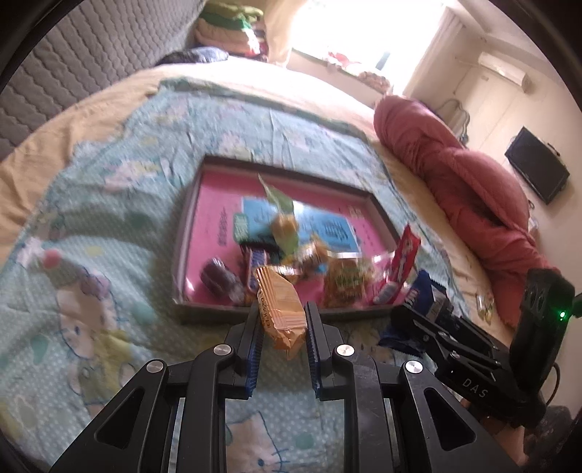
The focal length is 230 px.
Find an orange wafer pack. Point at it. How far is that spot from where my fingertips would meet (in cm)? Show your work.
Where the fingertips would meet: at (286, 308), depth ≈ 13.1 cm
Orange wafer pack: at (280, 306), depth ≈ 10.8 cm
Ahead = object depth - fingertip depth = 10.8 - 13.1 = -2.3 cm
Right of the fingertips ≈ -0.3 cm
Down from the fingertips ≈ -0.7 cm
Straight-line distance = sqrt(ahead^2 + right^2 + down^2) = sqrt((-2.3)^2 + (-0.3)^2 + (-0.7)^2) = 2.4 cm
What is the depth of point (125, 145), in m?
0.265
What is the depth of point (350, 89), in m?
2.273
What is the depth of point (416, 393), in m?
0.050
